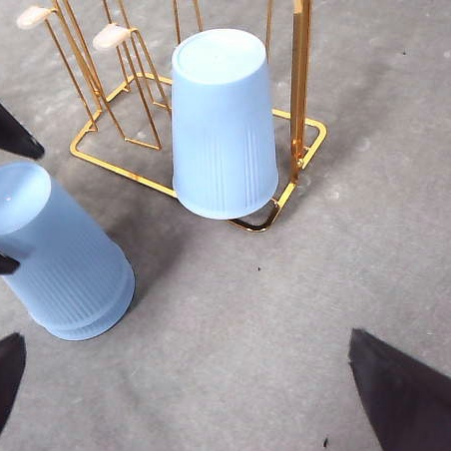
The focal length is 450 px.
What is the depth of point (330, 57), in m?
0.458
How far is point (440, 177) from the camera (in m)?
0.360
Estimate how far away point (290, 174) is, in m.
0.384
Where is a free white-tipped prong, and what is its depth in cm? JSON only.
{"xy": [109, 37], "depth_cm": 30.3}
